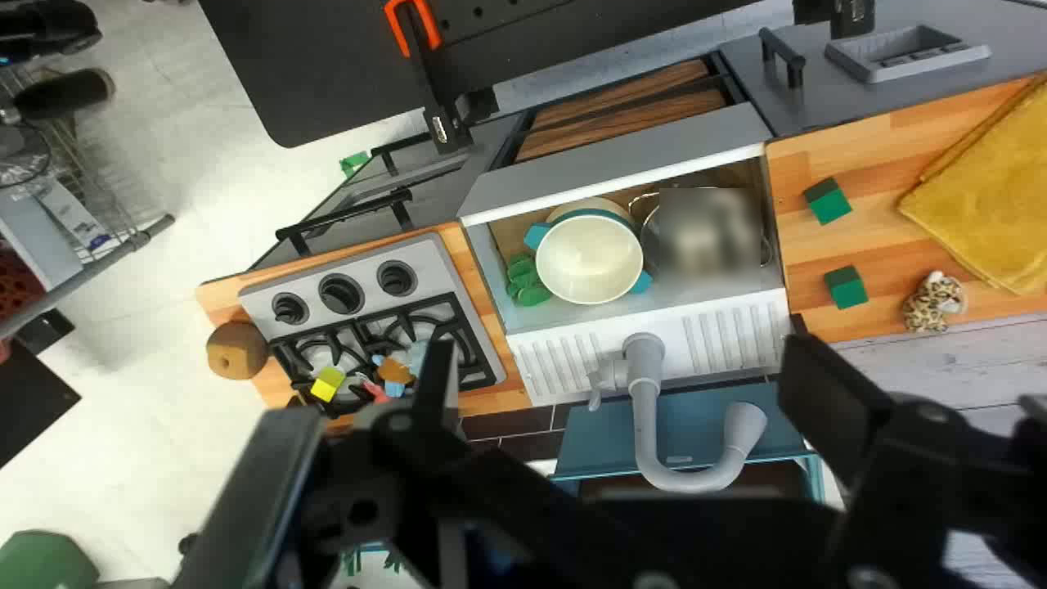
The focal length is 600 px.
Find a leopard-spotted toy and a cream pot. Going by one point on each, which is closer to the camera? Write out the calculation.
Leopard-spotted toy: pixel (932, 303), depth ≈ 60.6 cm
Cream pot: pixel (589, 258), depth ≈ 74.6 cm
Compare the depths: 60.6 < 74.6
Closer to the camera: leopard-spotted toy
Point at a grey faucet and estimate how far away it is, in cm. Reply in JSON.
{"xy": [646, 426], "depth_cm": 62.0}
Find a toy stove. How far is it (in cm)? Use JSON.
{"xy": [372, 281], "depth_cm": 71.9}
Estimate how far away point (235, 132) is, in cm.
133.6
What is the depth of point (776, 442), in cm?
58.7
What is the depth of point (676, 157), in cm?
64.1
